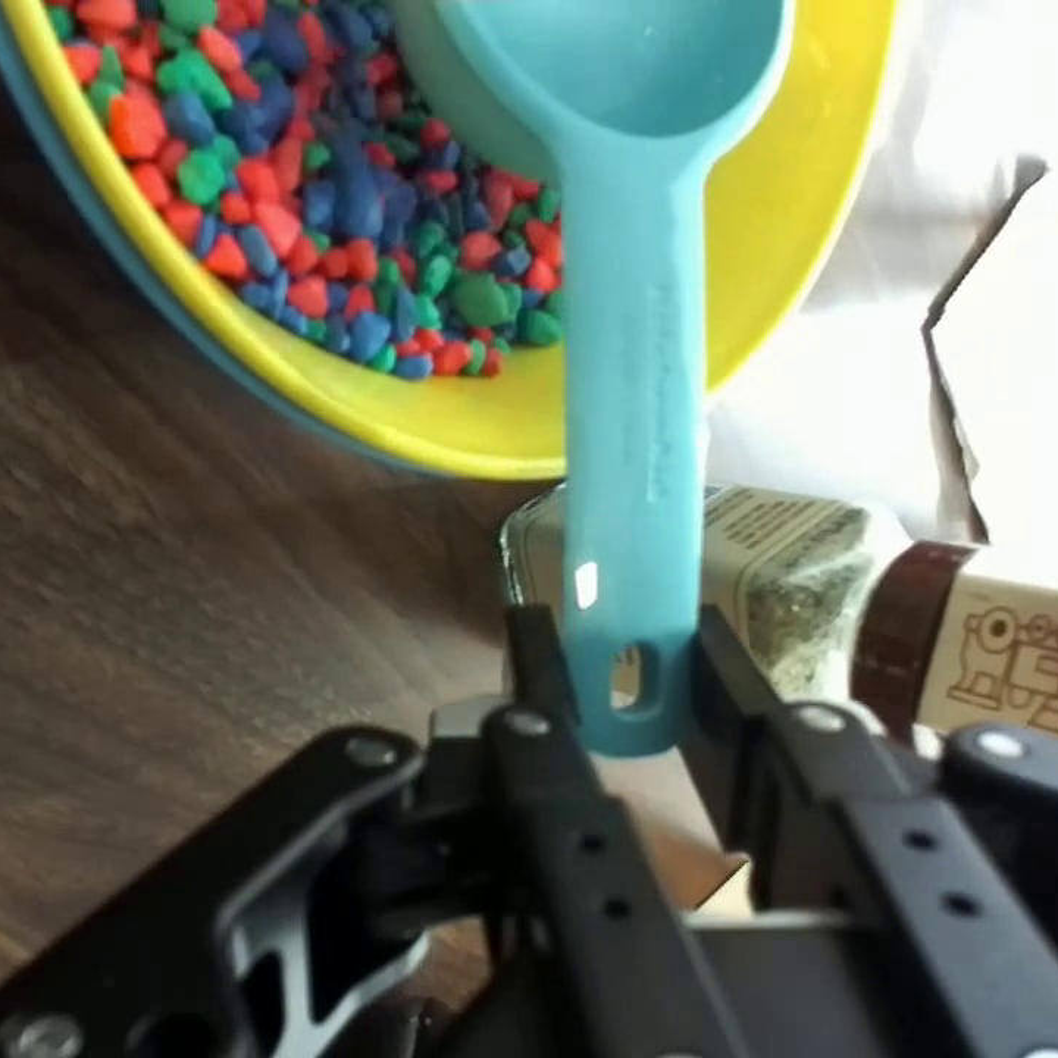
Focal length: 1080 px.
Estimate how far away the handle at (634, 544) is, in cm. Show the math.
True span ≈ 8.2 cm
Endpoints: (633, 165), (635, 754)
Span in the image = √((635 − 633)² + (754 − 165)²) = 589 px
Depth = focal length × true span ÷ span in the image = 1080 × 8.2 ÷ 589 = 15.0 cm
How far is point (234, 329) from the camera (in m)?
0.13
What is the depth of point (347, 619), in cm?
24.4
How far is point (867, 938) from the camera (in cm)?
9.1
